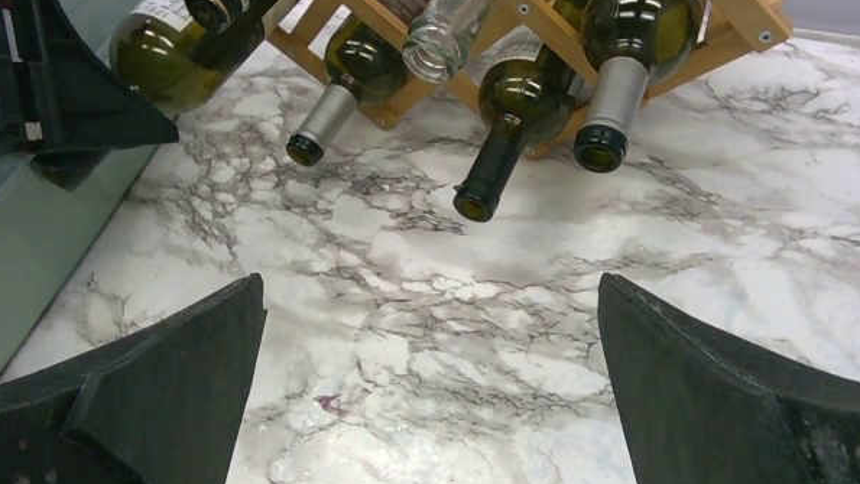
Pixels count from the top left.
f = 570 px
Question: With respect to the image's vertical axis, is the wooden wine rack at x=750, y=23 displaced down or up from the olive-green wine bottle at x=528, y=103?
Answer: Up

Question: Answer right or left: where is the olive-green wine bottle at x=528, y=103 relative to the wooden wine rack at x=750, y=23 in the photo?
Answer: Left

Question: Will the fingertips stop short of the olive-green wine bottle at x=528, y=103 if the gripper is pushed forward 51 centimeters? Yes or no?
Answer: No

